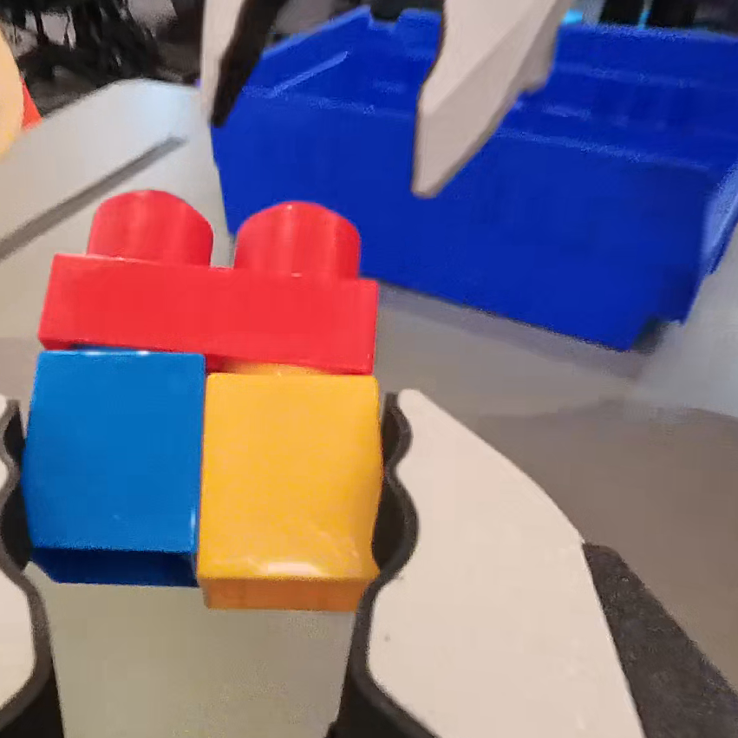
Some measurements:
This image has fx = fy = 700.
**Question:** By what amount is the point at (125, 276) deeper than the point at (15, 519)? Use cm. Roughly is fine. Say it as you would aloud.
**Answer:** Four centimetres

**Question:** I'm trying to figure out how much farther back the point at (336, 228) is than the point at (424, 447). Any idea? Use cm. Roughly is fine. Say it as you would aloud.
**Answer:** Four centimetres

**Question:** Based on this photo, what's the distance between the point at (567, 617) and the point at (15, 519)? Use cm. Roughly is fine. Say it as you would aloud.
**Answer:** Seven centimetres

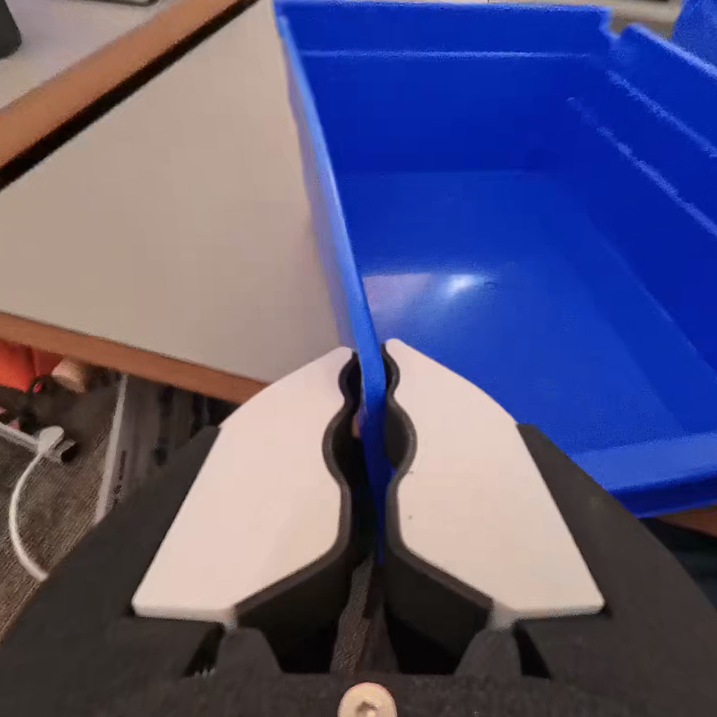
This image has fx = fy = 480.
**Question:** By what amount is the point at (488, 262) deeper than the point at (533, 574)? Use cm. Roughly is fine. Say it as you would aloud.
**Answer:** Twenty-three centimetres

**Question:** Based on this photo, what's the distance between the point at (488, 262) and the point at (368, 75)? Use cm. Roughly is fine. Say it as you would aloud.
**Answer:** Fourteen centimetres

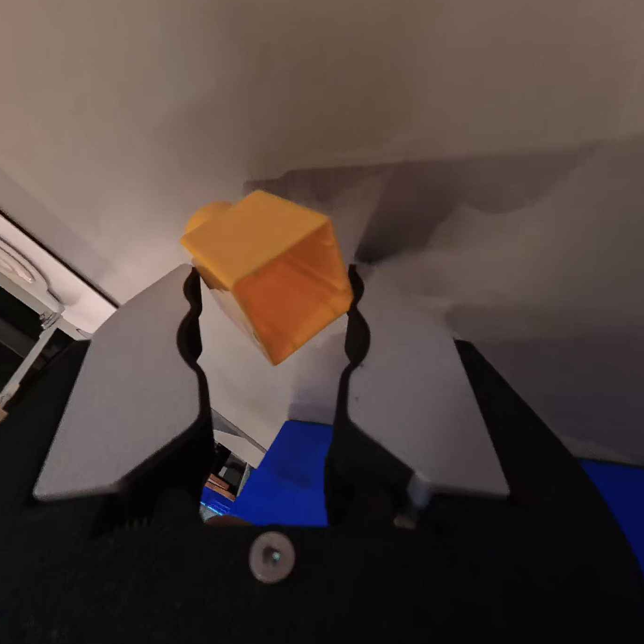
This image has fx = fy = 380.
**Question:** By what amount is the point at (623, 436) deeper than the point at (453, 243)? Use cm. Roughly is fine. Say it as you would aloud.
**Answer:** Five centimetres

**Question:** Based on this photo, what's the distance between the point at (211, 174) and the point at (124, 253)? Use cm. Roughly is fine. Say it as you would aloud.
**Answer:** Twelve centimetres

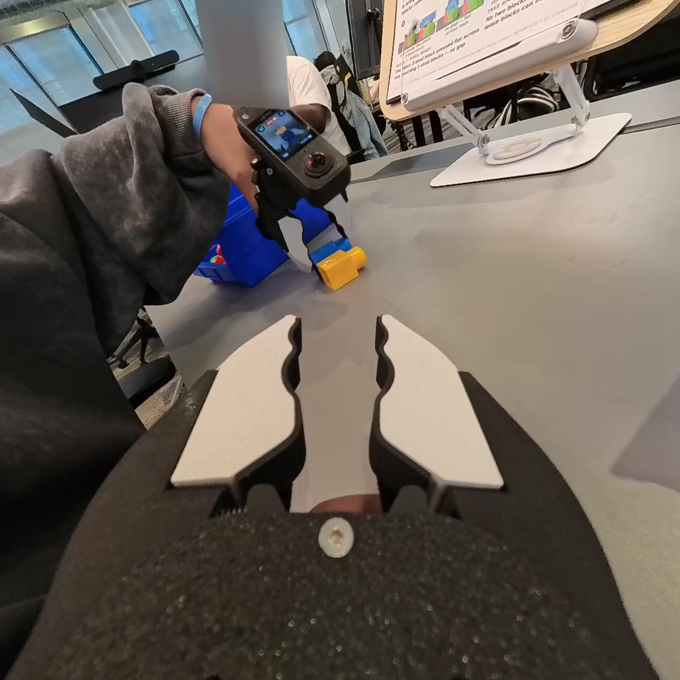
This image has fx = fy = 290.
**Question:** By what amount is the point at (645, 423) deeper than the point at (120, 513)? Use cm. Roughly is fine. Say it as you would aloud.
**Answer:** Eight centimetres

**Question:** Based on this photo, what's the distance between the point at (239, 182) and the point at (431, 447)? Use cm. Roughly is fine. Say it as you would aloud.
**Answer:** Thirty-four centimetres

